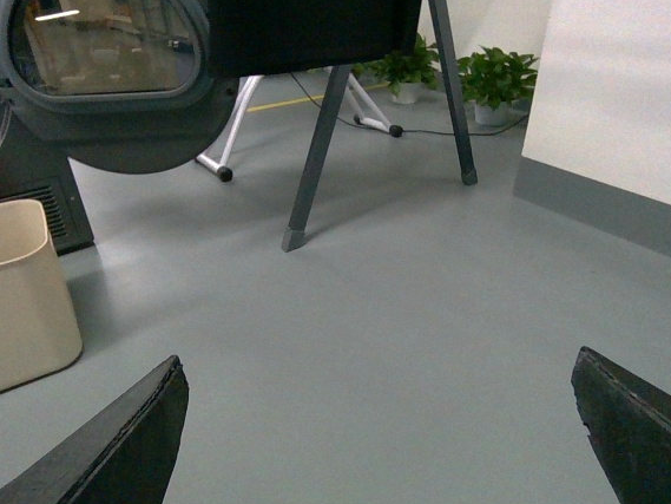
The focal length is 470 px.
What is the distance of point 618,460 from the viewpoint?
0.09 m

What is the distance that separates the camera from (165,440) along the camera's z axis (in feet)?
0.29

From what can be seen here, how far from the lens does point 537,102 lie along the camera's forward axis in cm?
129.8

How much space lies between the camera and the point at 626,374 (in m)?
0.09

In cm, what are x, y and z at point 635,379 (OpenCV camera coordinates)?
(5.5, 2.3, 8.6)

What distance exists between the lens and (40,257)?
2.530 feet

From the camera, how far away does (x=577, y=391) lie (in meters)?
0.10

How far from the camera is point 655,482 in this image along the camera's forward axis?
0.08 meters

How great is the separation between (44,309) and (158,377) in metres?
0.85

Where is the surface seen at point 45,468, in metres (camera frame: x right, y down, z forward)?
(-0.042, 0.031, 0.066)

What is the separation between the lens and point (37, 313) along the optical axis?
784mm

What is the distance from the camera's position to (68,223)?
115.1cm

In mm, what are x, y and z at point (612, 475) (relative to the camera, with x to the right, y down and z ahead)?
(52, 42, 87)
